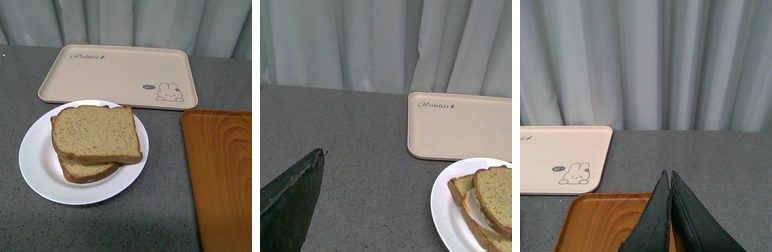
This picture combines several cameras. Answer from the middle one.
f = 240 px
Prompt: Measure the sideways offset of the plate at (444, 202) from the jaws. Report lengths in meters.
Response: right by 0.061 metres

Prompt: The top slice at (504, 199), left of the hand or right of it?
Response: right

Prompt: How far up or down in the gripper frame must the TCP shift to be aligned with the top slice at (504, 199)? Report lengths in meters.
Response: down by 0.206 metres

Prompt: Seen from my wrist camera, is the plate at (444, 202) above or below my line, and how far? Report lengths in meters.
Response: down by 0.243 metres

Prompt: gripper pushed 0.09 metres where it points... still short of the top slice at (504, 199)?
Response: yes

